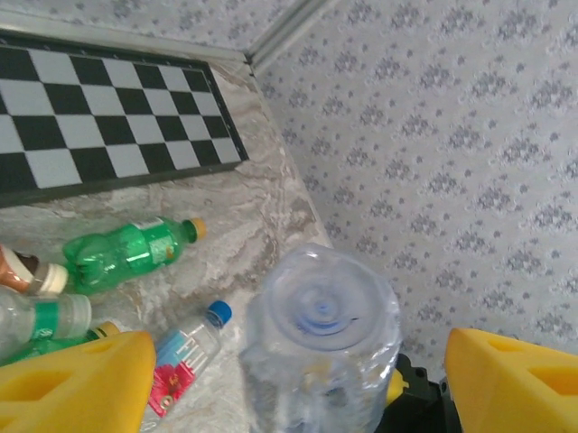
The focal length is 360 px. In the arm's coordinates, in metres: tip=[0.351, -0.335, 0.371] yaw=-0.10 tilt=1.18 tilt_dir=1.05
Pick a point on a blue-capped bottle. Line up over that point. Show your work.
Blue-capped bottle: pixel (190, 346)
Spot straight below the gripper: (27, 407)
Offset right in the picture ≈ 0.127 m
Offset up in the picture ≈ 0.063 m
Picture right, in the arm's axes = (cos(yaw), sin(yaw)) = (cos(-0.10), sin(-0.10)) = (0.995, -0.100)
Picture up, in the arm's axes = (-sin(yaw), cos(yaw)) = (0.100, 0.995)
Move = offset right × picture right + offset up × picture up = 0.127 × (0.995, -0.100) + 0.063 × (0.100, 0.995) = (0.133, 0.050) m
New position = tip + move = (0.351, -0.335) + (0.133, 0.050) = (0.484, -0.285) m
Length of the move = √(0.133² + 0.050²) = 0.142 m
Already lined up (within 0.02 m)? 0.142 ≥ 0.02, so no
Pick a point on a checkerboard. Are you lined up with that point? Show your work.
Checkerboard: pixel (97, 119)
Spot straight below the gripper: (27, 407)
Offset right in the picture ≈ -0.034 m (measured in the arm's xy plane; from this camera angle, the point appears right of the landing spot)
Offset up in the picture ≈ 0.293 m
Picture right, in the arm's axes = (cos(yaw), sin(yaw)) = (cos(-0.10), sin(-0.10)) = (0.995, -0.100)
Picture up, in the arm's axes = (-sin(yaw), cos(yaw)) = (0.100, 0.995)
Move = offset right × picture right + offset up × picture up = -0.034 × (0.995, -0.100) + 0.293 × (0.100, 0.995) = (-0.005, 0.295) m
New position = tip + move = (0.351, -0.335) + (-0.005, 0.295) = (0.346, -0.040) m
Length of the move = √((-0.005)² + 0.295²) = 0.295 m
Lined up (within 0.02 m)? 0.295 ≥ 0.02, so no
